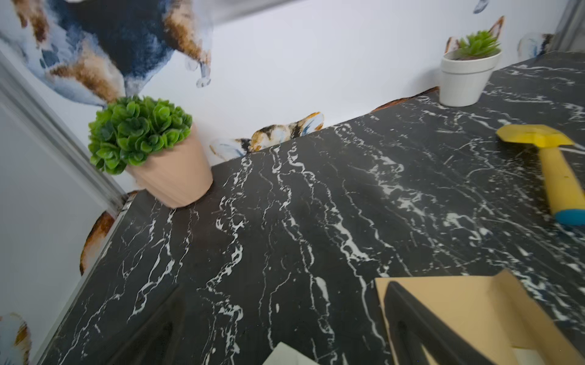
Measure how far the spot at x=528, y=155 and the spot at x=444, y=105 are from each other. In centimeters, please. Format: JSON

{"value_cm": 19.4}

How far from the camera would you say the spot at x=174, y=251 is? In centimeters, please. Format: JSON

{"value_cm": 31.9}

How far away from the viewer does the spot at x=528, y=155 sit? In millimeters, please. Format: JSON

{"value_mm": 292}

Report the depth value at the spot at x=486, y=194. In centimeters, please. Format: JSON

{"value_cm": 26.4}

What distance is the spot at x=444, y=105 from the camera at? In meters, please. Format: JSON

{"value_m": 0.446}

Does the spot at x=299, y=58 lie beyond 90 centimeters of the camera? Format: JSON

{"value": false}

